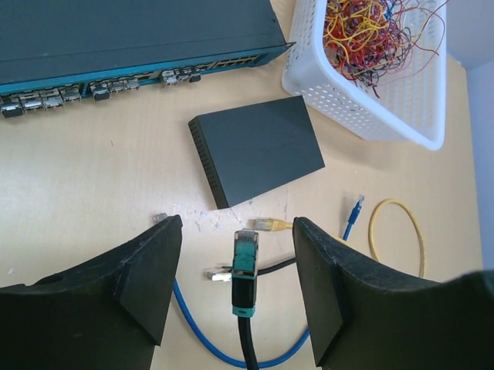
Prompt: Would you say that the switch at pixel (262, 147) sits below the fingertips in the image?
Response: No.

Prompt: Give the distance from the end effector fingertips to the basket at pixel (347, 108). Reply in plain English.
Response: The basket at pixel (347, 108) lies roughly 289mm from the fingertips.

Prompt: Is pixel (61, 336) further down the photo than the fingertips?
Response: Yes.

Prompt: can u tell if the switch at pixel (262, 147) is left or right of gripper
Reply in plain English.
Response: Measured against the claw, the switch at pixel (262, 147) lies right.

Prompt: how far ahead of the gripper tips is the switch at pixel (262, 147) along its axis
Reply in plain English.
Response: The along-axis distance from the fingertips to the switch at pixel (262, 147) works out to 170mm.

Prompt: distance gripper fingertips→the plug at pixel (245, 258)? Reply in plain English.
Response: Distance from the fingertips to the plug at pixel (245, 258): 19mm.

